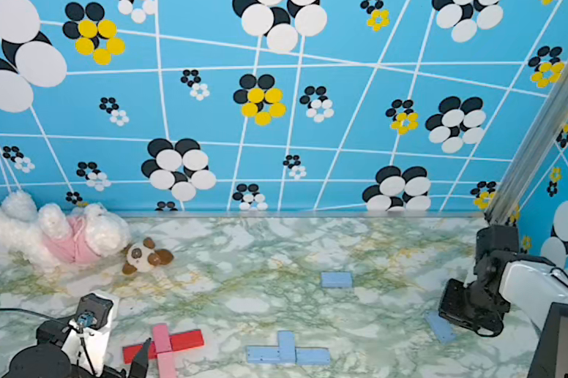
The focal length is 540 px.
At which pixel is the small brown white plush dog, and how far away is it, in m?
(146, 254), 1.111 m
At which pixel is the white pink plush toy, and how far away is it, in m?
(22, 233), 1.065 m
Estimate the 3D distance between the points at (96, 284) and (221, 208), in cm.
35.4
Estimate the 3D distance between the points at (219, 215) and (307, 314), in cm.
32.2
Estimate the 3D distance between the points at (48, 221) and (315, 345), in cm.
55.0
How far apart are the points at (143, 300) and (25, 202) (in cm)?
35.0
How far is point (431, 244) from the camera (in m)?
1.176
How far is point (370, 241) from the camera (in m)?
1.182
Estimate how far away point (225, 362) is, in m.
0.993
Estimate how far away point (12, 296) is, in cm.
108.9
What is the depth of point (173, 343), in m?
0.999
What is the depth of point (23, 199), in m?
1.169
